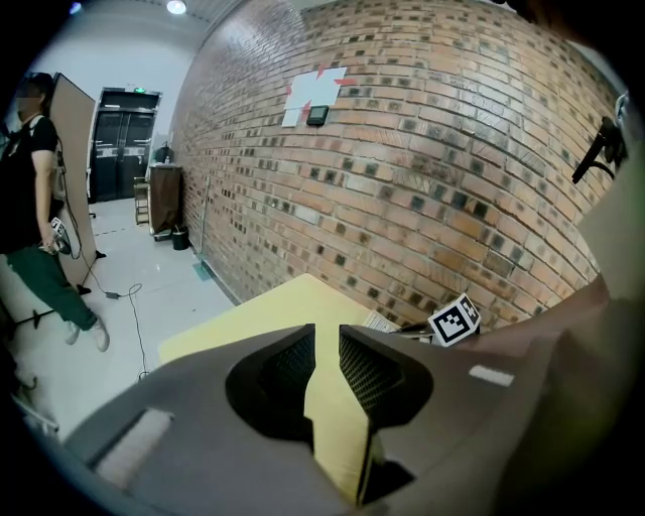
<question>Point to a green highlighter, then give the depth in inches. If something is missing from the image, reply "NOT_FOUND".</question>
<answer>NOT_FOUND</answer>
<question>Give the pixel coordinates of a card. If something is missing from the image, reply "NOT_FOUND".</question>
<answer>x=379, y=323</answer>
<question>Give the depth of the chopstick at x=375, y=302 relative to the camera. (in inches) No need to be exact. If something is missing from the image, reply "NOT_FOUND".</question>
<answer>NOT_FOUND</answer>
